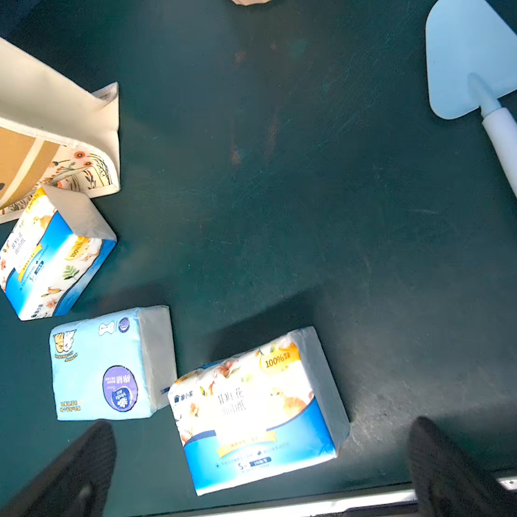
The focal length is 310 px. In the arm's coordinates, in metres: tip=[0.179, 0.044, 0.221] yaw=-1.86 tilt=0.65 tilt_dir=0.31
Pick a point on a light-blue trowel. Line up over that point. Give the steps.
Light-blue trowel: at (484, 82)
Where the gripper would land: (346, 337)
Error right in the image ≈ 0.111 m
Error up in the image ≈ 0.199 m
Image right, in the arm's axes = (cos(yaw), sin(yaw)) = (cos(-1.86), sin(-1.86)) = (-0.285, -0.958)
Image up, in the arm's axes = (-sin(yaw), cos(yaw)) = (0.958, -0.285)
Move = error right × image right + error up × image up = 0.111 × (-0.285, -0.958) + 0.199 × (0.958, -0.285) = (0.159, -0.163) m
New position = tip + move = (0.179, 0.044) + (0.159, -0.163) = (0.338, -0.119) m
Length of the move = √(0.159² + (-0.163)²) = 0.228 m
Lined up before moving (within 0.02 m)? 0.228 ≥ 0.02, so no
